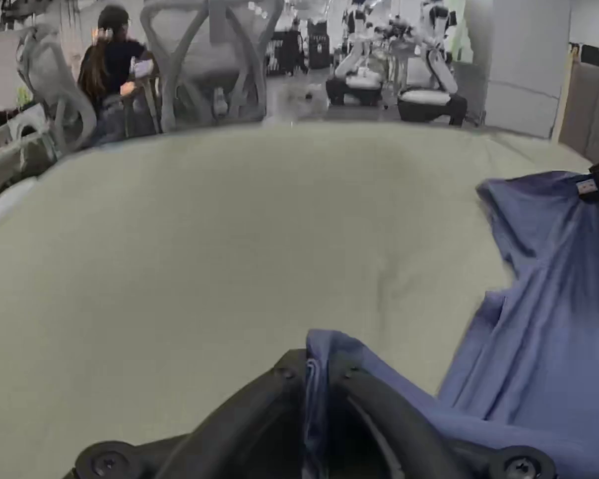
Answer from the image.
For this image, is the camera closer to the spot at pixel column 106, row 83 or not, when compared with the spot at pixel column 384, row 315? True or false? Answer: False.
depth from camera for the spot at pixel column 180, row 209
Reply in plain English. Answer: Estimated at 43.9 cm.
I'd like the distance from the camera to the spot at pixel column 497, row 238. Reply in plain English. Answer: Somewhere near 33.4 cm.
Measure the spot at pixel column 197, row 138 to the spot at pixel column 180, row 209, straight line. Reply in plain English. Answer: Somewhere around 42.7 cm.
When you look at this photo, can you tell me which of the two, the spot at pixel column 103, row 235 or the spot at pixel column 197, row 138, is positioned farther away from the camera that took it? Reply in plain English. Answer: The spot at pixel column 197, row 138.
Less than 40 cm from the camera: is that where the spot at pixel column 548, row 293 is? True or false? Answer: True.
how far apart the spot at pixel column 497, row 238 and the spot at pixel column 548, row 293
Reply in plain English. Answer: Around 11.8 cm.
